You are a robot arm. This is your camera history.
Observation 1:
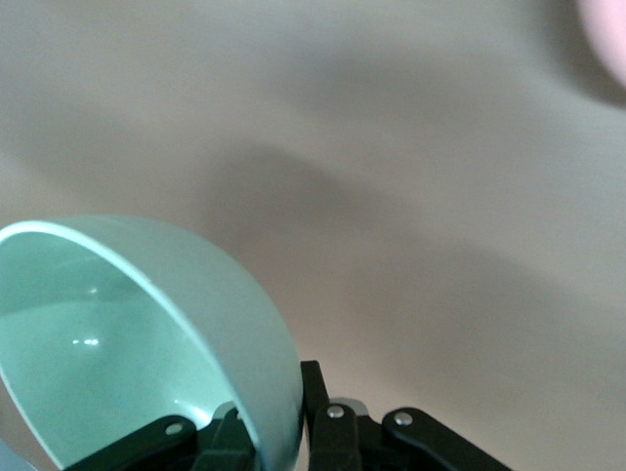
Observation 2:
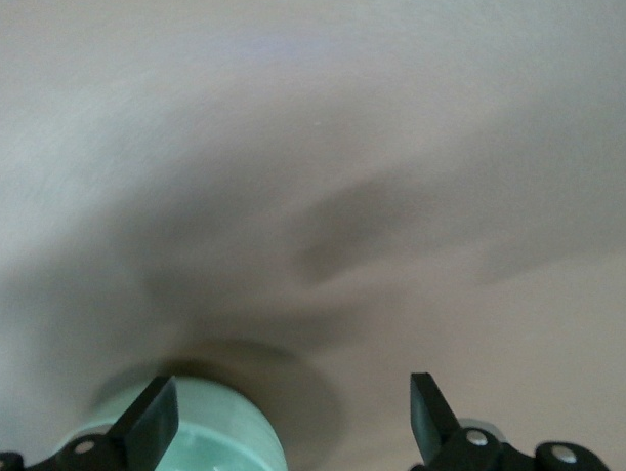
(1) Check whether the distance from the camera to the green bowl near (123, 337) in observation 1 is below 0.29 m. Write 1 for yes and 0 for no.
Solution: 1
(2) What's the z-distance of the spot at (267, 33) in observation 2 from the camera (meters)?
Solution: It's about 0.163 m away.
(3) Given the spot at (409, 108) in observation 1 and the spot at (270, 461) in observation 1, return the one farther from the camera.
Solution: The spot at (409, 108) in observation 1 sits farther back.
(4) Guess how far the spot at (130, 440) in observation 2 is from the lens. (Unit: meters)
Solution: Roughly 0.115 m from the viewpoint.
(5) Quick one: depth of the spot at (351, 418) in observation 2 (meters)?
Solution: Approximately 0.258 m.
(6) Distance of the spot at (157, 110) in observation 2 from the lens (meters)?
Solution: The camera is 0.180 m from the spot at (157, 110) in observation 2.
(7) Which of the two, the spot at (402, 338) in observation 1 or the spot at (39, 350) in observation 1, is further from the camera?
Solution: Looks like the spot at (402, 338) in observation 1.
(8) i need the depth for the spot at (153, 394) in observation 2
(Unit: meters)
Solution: Approximately 0.132 m.
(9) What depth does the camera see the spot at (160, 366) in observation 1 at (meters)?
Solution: 0.181 m.
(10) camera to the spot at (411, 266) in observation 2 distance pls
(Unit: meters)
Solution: Looks like 0.206 m.
